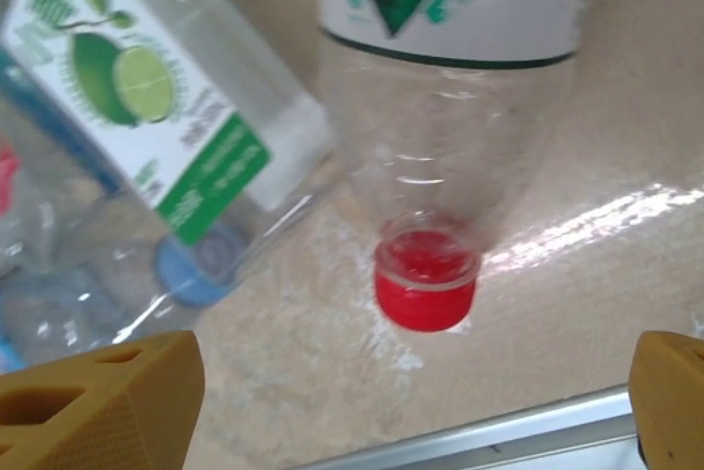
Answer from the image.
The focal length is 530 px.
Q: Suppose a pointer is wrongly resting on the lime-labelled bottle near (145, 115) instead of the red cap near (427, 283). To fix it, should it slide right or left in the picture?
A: right
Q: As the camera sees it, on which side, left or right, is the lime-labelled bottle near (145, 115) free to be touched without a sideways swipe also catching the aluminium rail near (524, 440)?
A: left
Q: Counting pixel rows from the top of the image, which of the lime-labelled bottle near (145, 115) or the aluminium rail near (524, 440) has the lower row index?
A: the lime-labelled bottle
